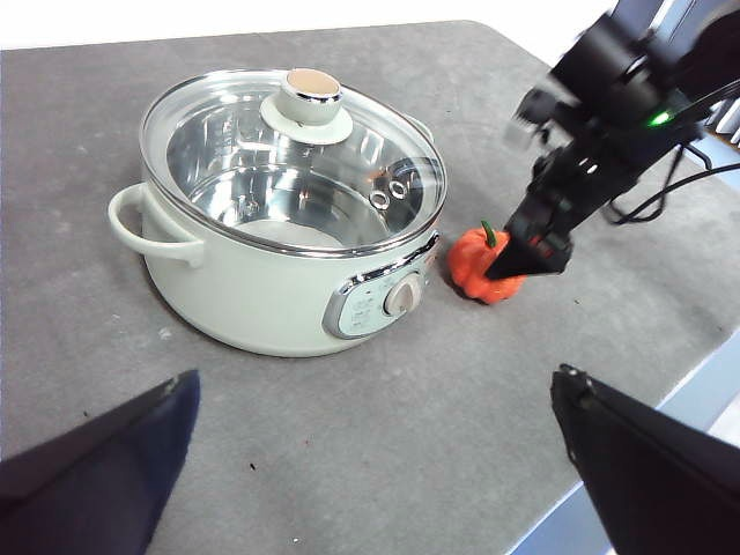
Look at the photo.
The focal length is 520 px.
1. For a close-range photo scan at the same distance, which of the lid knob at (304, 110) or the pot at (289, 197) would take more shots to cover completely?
the pot
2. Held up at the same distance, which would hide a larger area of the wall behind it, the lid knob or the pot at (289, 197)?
the pot
